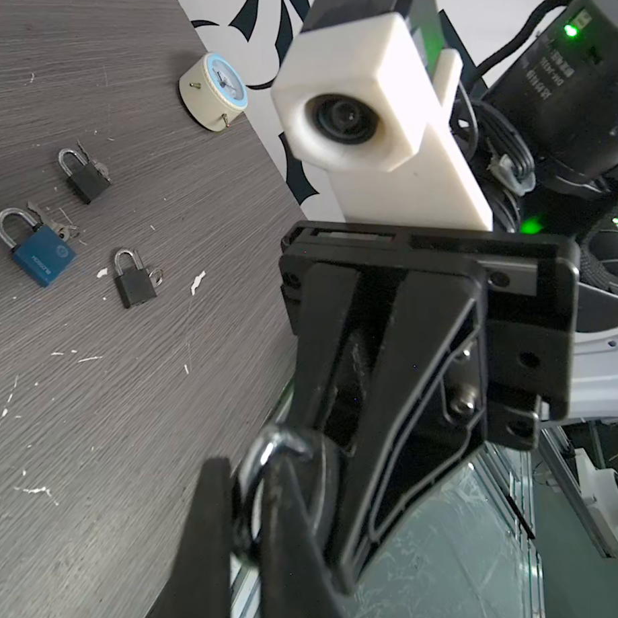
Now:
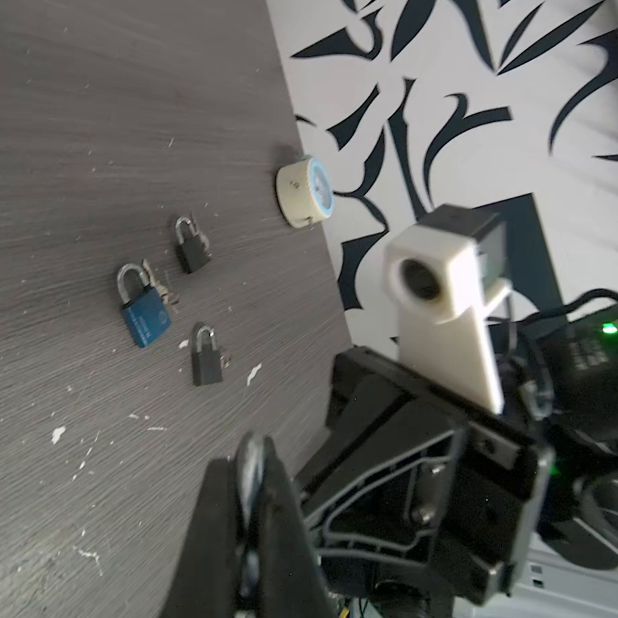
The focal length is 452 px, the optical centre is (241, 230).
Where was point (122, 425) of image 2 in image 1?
[44, 364]
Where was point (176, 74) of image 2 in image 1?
[21, 6]
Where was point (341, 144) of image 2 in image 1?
[247, 34]
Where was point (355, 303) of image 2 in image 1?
[310, 190]
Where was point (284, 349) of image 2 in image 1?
[230, 250]
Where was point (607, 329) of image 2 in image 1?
moved
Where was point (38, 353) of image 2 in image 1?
out of view
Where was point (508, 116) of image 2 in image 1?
out of view
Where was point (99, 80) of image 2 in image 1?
out of view
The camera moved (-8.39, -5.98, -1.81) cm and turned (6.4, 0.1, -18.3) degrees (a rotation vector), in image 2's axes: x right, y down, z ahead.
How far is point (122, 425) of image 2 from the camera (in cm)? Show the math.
Same point in image 1: (44, 364)
Lens distortion: small, but non-square pixels can throw off triangulation
Depth by eye: about 34.3 cm
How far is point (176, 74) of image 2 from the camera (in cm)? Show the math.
Same point in image 1: (21, 6)
Lens distortion: small, but non-square pixels can throw off triangulation
Depth by eye: about 50.5 cm
